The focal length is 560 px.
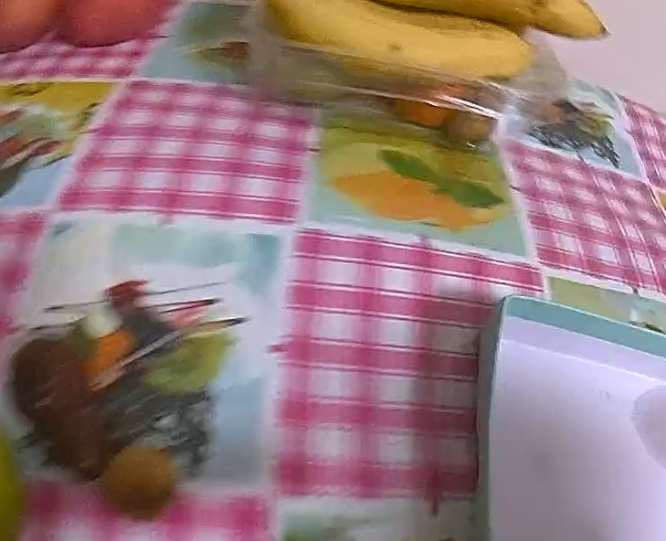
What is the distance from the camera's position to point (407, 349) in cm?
23.5

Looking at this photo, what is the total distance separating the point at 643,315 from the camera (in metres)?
0.27

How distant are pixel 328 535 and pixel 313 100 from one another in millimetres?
235

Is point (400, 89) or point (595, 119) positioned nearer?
point (400, 89)

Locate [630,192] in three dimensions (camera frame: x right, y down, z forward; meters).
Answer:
(0.202, -0.065, 0.354)

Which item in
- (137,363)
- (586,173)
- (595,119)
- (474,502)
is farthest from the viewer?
(595,119)

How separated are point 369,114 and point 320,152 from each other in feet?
0.15

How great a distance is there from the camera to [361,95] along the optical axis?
12.18 inches

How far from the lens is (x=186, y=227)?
0.26 metres

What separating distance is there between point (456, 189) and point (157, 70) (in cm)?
20.7

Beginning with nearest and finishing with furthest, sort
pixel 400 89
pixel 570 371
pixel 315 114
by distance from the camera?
pixel 570 371 → pixel 400 89 → pixel 315 114

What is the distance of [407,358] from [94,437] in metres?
0.13

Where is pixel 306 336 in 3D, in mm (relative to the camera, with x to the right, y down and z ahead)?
(-11, 27, 233)

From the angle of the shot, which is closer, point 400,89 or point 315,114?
point 400,89

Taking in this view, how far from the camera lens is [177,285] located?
238mm

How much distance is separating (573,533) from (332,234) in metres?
0.17

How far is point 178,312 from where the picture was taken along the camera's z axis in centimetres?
23.1

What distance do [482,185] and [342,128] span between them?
86mm

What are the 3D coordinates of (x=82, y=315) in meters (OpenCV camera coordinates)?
(-0.107, 0.013, 0.224)

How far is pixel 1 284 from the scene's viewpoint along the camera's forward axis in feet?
0.74

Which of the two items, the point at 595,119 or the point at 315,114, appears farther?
the point at 595,119

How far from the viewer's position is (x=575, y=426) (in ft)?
0.72

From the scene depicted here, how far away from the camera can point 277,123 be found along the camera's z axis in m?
0.32
